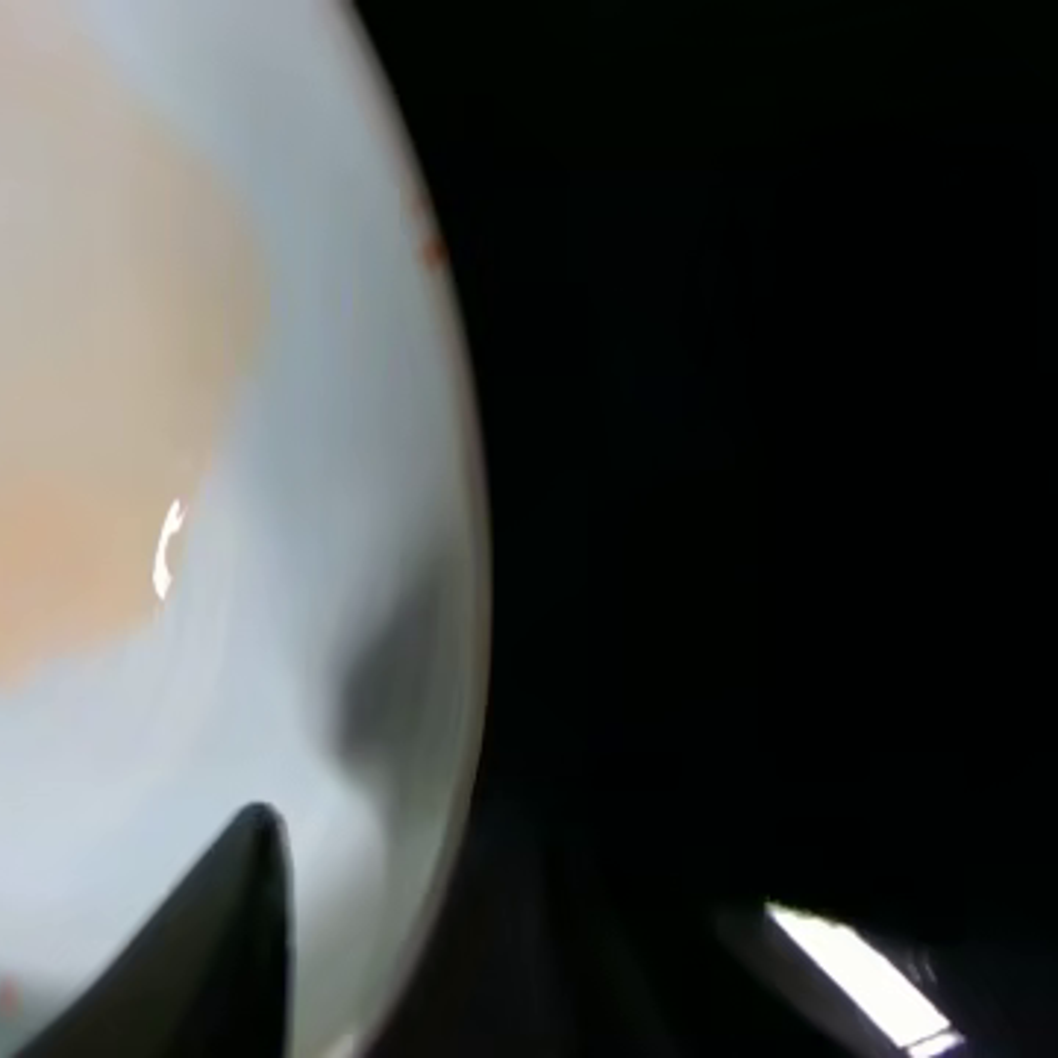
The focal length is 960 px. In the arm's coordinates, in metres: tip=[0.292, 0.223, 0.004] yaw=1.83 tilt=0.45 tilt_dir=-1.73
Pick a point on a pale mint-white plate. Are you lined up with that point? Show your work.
Pale mint-white plate: pixel (292, 695)
Going straight down, the gripper lands at: (441, 805)
Offset right in the picture ~ -0.019 m
Offset up in the picture ~ 0.010 m
Picture right, in the arm's axes = (cos(yaw), sin(yaw)) = (cos(1.83), sin(1.83)) = (-0.256, 0.967)
Picture up, in the arm's axes = (-sin(yaw), cos(yaw)) = (-0.967, -0.256)
Move = offset right * picture right + offset up * picture up = -0.019 * (-0.256, 0.967) + 0.010 * (-0.967, -0.256) = (-0.005, -0.021) m
Target = tip + move = (0.292, 0.223) + (-0.005, -0.021) = (0.287, 0.202) m
Length of the move = sqrt((-0.005)**2 + (-0.021)**2) = 0.022 m
Lined up (within 0.02 m)? 0.022 >= 0.02, so no
